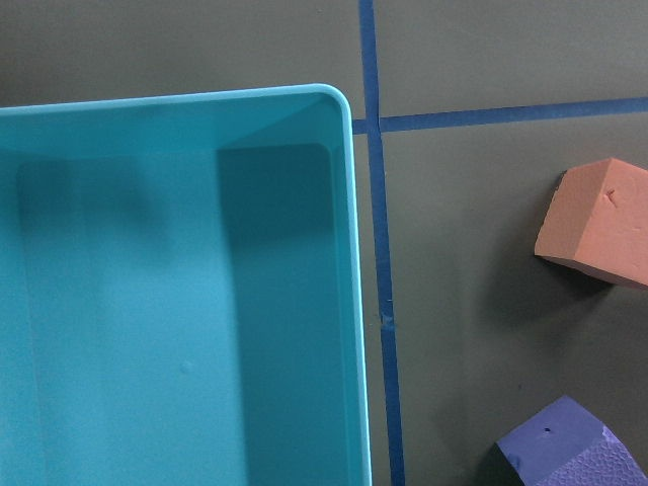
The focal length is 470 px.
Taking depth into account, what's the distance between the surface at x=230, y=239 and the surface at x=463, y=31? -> 215 millimetres.
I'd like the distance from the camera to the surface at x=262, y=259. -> 332 millimetres.
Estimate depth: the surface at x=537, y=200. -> 326 millimetres.
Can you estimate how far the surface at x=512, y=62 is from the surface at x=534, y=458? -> 263 millimetres.
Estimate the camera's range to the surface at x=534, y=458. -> 301 millimetres.
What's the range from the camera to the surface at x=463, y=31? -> 321 millimetres.
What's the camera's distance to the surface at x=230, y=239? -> 332 millimetres.
